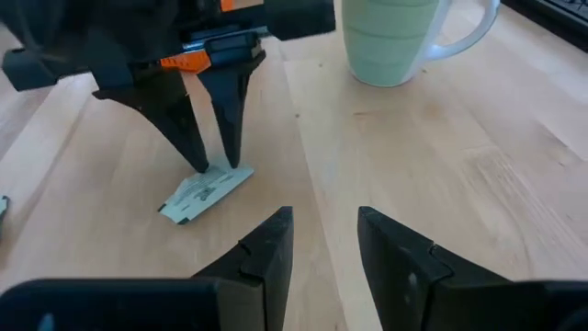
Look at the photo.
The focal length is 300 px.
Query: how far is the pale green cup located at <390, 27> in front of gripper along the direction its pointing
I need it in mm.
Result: Approx. 147 mm.
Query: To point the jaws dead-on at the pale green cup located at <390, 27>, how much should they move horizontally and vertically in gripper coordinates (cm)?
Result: To center the pale green cup located at <390, 27> on the tool axis, the gripper moves 6.0 cm right and 7.6 cm up.
